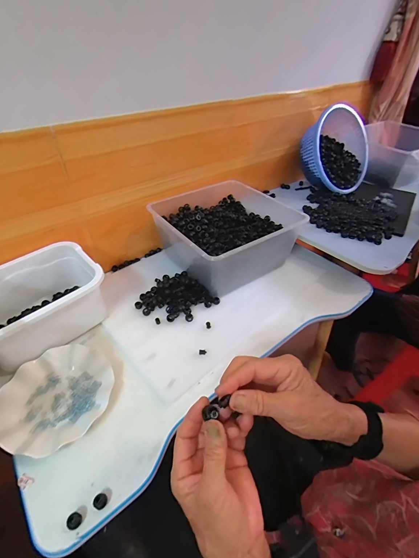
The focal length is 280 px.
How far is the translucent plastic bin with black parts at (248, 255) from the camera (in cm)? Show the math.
Edge pixels: (183, 269), (299, 211)
True size ≈ 34.7 cm
Apparent size = √((299 - 183)² + (269 - 211)²) = 130 px
Depth = focal length × true size / apparent size = 280 × 34.7 / 130 = 74.7 cm
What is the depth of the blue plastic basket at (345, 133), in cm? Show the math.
Edge pixels: (338, 103), (338, 193)
True size ≈ 31.5 cm
Apparent size = 193 - 103 = 90 px
Depth = focal length × true size / apparent size = 280 × 31.5 / 90 = 98.0 cm
